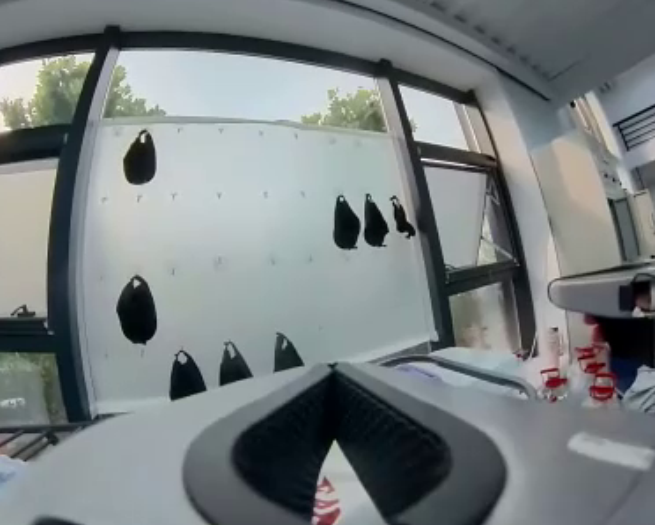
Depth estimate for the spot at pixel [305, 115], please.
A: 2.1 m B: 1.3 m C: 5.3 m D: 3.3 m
B: 1.3 m
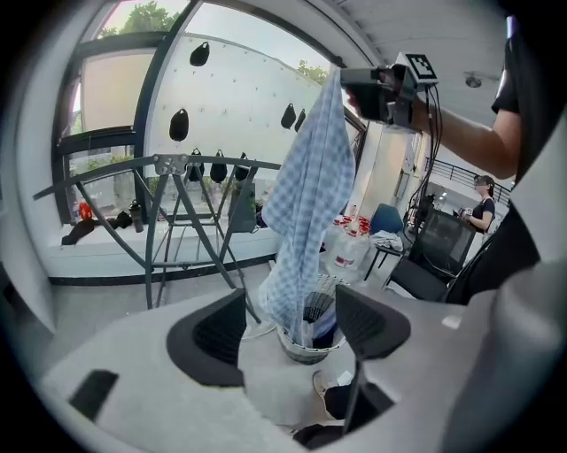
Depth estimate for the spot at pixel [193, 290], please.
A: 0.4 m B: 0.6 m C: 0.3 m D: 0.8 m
D: 0.8 m
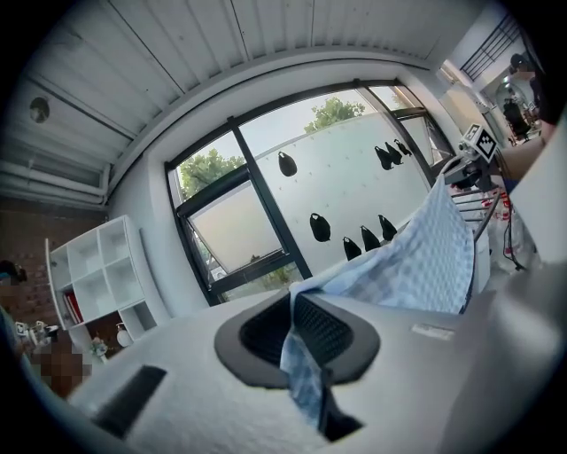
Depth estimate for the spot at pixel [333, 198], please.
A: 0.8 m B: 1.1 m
B: 1.1 m
